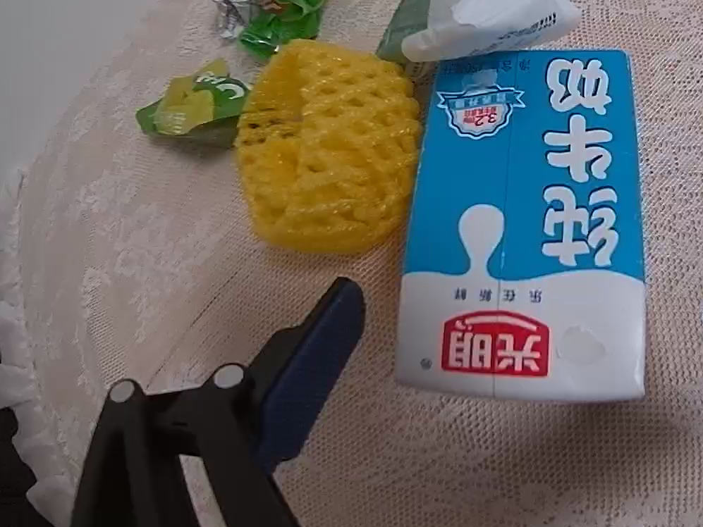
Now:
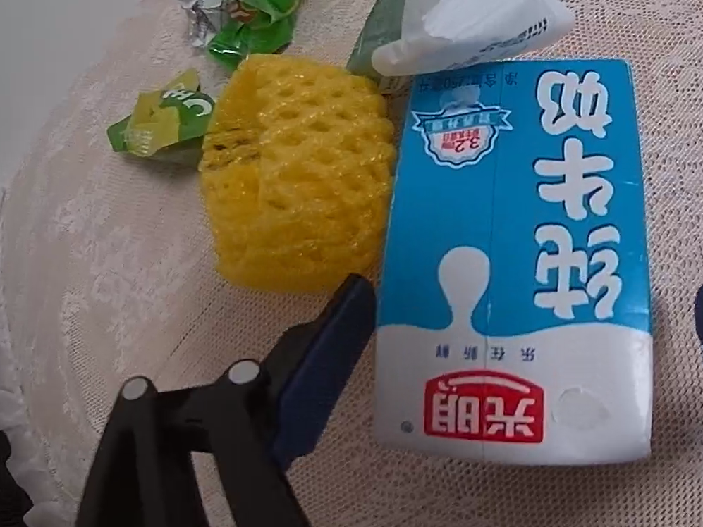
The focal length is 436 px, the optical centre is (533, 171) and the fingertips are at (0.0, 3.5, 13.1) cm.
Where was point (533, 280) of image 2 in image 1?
[541, 233]
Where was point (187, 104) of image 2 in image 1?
[221, 88]
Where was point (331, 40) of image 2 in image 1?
[357, 34]
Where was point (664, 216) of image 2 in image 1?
[660, 193]
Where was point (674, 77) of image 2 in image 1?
[671, 70]
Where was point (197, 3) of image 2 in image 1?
out of view
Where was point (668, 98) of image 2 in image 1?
[665, 89]
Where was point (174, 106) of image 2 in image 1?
[208, 89]
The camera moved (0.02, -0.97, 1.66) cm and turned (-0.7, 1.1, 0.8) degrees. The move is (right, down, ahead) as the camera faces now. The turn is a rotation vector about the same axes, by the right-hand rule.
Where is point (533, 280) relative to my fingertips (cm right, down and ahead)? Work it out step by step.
Same point in image 1: (541, 233)
Lens distortion: small
Corrected for the turn = (541, 233) rotated by (0.7, -1.1, -0.8) degrees = (533, 228)
Disparity in y = 228 − 280 = -52 px
Pixels from centre = 228 − 171 = 57 px
Depth = (focal length × move down − pixels from centre × move ahead) ÷ disparity = (436 × (-0.97) − 57 × 1.66) ÷ (-52) = (-422.92 − 94.62) ÷ (-52) = -517.54 ÷ (-52) = 10.0 cm
Right of the camera = (x − centre x) × depth ÷ focal length = (533 − 533) × 10.0 ÷ 436 = 0.0 cm
Down from the camera = (y − centre y) × depth ÷ focal length = (280 − 171) × 10.0 ÷ 436 = 2.5 cm
From the fingertips = (right, down, depth) − fingertips = (0.0, 2.5, 10.0) − (0.0, 3.5, 13.1) = (0.0, -1.0, -3.1) cm
Between the fingers? maybe
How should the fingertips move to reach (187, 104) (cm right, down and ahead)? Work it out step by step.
Same point in image 1: (221, 88)
Lens distortion: too large to triangulate
Depth by eye ≈ 14.5 cm
Right of the camera ≈ -15.2 cm
Down from the camera ≈ -2.9 cm
From the fingertips = (right, down, depth) − fingertips = (-15.2, -2.9, 14.5) − (0.0, 3.5, 13.1) = (-15.2, -6.4, 1.4) cm
Between the fingers? no
